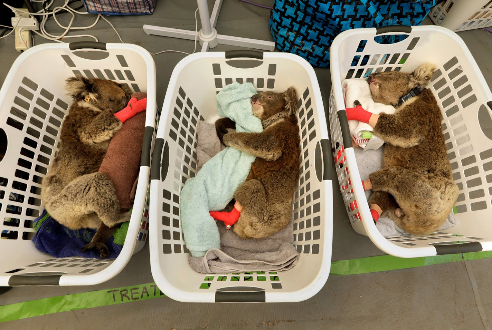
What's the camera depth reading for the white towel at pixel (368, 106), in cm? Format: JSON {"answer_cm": 94.0}
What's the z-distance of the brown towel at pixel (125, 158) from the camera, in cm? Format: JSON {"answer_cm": 85.4}
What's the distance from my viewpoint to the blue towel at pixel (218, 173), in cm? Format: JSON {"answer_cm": 86.7}
